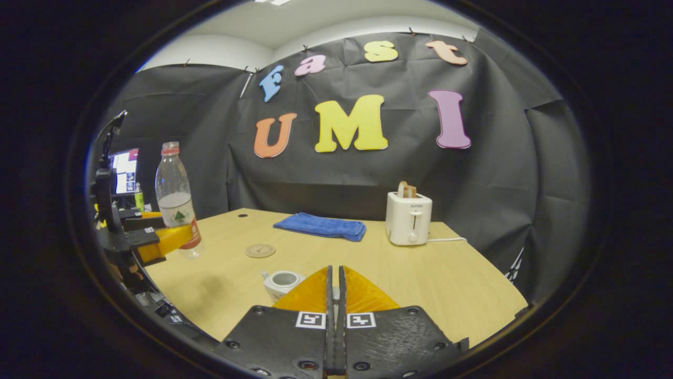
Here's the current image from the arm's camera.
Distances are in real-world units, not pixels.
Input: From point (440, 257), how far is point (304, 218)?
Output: 56.3 cm.
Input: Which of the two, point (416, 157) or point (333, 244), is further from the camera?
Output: Point (416, 157).
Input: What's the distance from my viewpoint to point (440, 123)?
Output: 51.2 cm.
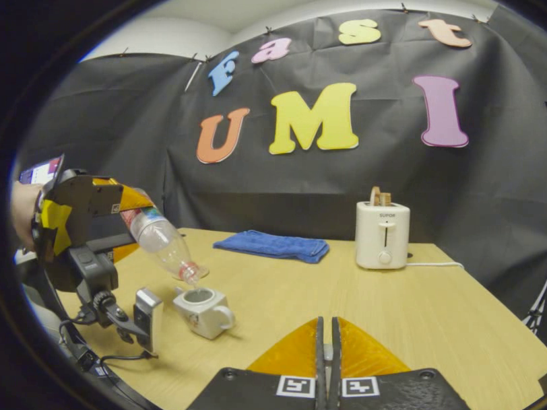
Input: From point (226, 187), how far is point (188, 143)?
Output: 44.9 cm.
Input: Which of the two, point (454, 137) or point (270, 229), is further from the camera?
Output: Point (270, 229).
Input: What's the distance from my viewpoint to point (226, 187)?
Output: 92.8 cm.
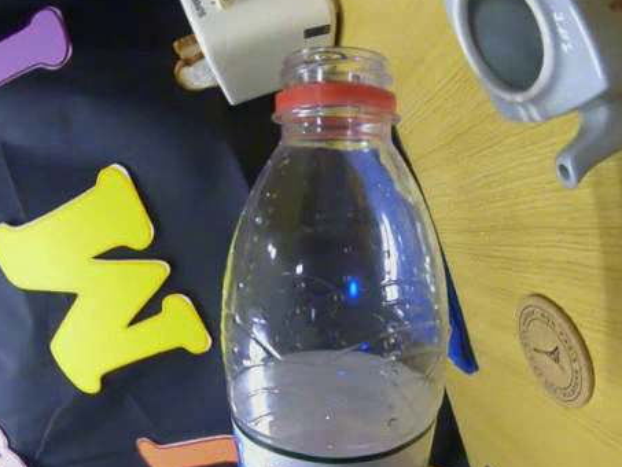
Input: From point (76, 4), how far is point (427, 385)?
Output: 78.9 cm.
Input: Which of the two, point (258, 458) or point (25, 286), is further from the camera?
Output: Point (25, 286).
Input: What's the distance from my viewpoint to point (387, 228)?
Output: 9.9 cm.
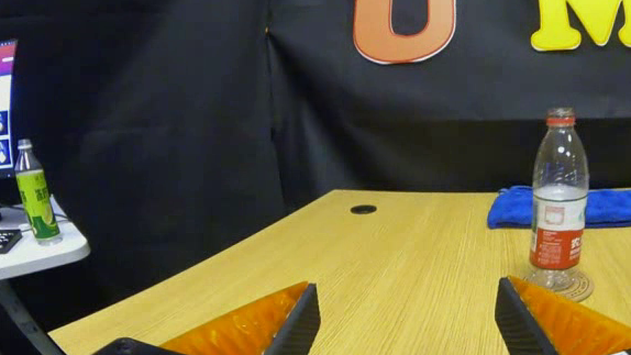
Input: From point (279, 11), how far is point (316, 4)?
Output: 11.2 cm.
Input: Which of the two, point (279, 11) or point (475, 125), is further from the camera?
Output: Point (279, 11).
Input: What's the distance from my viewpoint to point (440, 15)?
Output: 68.3 cm.
